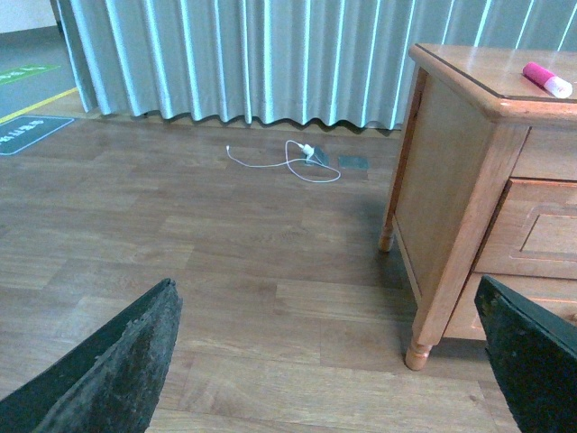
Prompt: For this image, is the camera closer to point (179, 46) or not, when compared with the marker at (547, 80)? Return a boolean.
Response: False

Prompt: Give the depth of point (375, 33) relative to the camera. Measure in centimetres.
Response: Around 149.9 centimetres

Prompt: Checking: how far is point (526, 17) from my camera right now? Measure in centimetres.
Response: Around 139.1 centimetres

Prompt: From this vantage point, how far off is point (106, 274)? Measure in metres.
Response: Around 0.881 metres

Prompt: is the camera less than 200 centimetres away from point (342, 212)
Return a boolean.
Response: True

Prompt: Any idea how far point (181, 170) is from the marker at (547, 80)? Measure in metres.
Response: Around 1.169 metres

